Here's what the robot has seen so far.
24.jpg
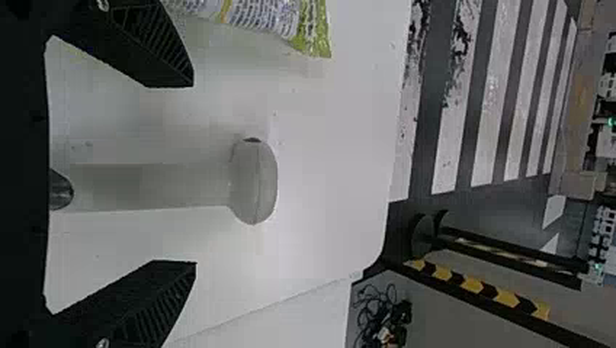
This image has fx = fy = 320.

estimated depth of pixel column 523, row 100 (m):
3.4
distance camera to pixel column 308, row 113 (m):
0.3
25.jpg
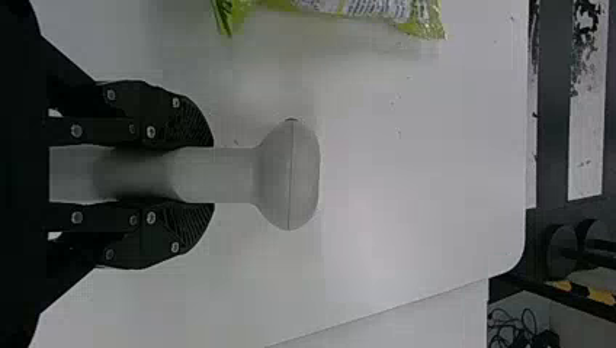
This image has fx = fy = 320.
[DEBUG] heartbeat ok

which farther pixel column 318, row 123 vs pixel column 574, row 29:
pixel column 574, row 29
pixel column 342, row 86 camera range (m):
0.3
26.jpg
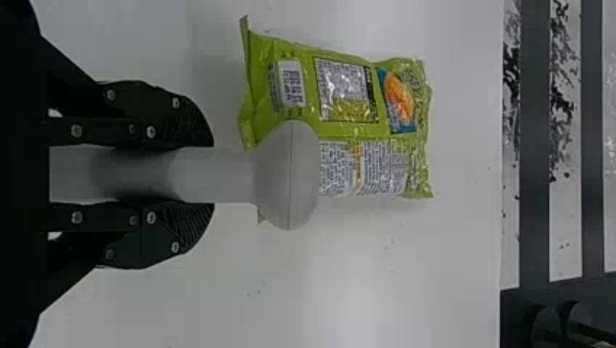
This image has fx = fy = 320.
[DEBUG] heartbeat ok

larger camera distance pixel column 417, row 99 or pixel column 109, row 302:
pixel column 417, row 99
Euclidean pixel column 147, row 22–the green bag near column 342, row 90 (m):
0.2
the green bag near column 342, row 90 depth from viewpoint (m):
0.3
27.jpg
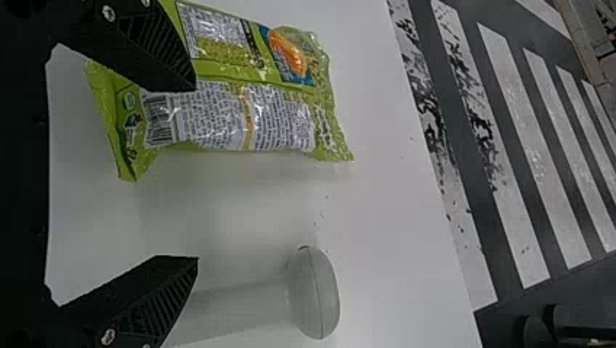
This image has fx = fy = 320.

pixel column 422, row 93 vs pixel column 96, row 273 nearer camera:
pixel column 96, row 273
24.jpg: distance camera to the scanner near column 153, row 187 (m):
0.2
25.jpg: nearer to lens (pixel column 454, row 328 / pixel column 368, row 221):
pixel column 368, row 221
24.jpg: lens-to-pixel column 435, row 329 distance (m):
2.1
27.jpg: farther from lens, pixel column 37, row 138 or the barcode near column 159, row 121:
barcode near column 159, row 121
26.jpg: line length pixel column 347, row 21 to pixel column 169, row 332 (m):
0.4
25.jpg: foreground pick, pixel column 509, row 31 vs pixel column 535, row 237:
pixel column 509, row 31
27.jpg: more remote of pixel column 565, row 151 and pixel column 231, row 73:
pixel column 565, row 151
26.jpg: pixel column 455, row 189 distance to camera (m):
0.4
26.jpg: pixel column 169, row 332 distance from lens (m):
0.3
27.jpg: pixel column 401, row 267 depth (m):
0.4
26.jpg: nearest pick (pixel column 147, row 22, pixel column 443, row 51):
pixel column 147, row 22
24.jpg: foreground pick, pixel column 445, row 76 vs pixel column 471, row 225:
pixel column 445, row 76
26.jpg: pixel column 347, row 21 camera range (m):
0.4
